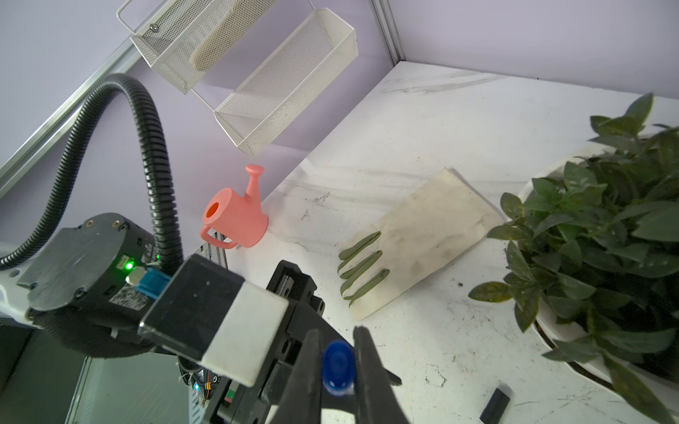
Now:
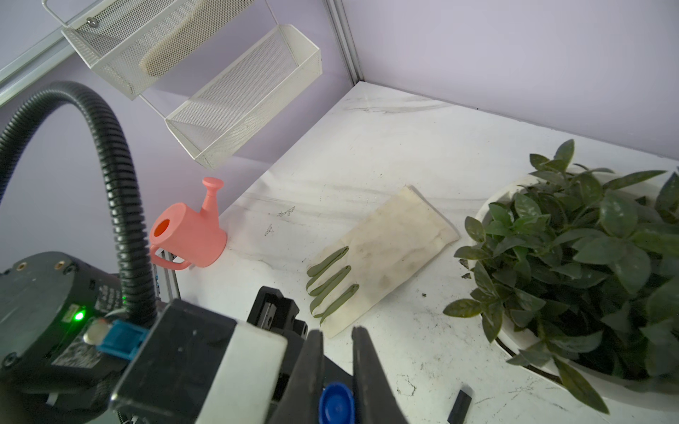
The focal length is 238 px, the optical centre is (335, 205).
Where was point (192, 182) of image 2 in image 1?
[239, 170]
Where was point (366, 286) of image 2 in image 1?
[397, 271]
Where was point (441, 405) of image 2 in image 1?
[473, 401]
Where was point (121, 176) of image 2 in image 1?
moved
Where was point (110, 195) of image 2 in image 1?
moved
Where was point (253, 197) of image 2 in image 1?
[292, 184]
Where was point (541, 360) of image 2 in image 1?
[584, 355]
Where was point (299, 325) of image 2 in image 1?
[315, 301]
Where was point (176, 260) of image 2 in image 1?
[226, 240]
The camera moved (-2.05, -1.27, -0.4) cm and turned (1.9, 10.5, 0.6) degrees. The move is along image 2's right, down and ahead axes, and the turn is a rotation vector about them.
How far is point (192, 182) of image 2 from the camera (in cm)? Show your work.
Same point in image 1: (239, 170)
Lens distortion: small
With the camera's turn undone = (239, 170) rotated by (-1.9, -10.5, -0.6) degrees = (184, 176)
Shift in x = 184 - 192 = -8 px, too small to triangulate
Depth ≈ 59.8 cm
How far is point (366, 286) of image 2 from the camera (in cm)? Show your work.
Same point in image 1: (397, 271)
Lens distortion: small
With the camera's turn undone = (397, 271) rotated by (-1.9, -10.5, -0.6) degrees = (353, 277)
Shift in x = 353 - 366 = -13 px
Pixels from centre = 353 - 335 = 18 px
Depth = (focal length · move right - pixels from centre · move ahead) / shift = (238 · (-2.05) - 18 · (-0.4)) / (-13) = (-487.9 - (-7.2)) / (-13) = -480.7 / (-13) = 37.0 cm
